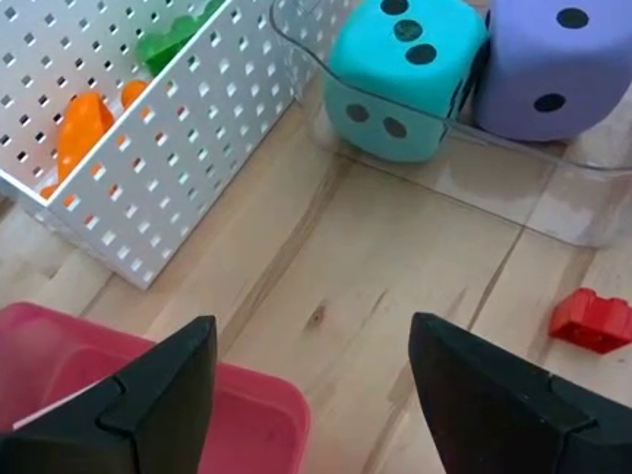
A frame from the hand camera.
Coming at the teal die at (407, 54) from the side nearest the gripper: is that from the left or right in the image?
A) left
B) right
A) left
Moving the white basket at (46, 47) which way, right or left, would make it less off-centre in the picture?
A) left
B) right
B) right
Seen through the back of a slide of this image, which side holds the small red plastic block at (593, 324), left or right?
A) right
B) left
B) left
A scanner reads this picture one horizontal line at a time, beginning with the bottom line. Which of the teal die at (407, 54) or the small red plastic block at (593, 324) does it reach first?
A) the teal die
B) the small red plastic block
B) the small red plastic block
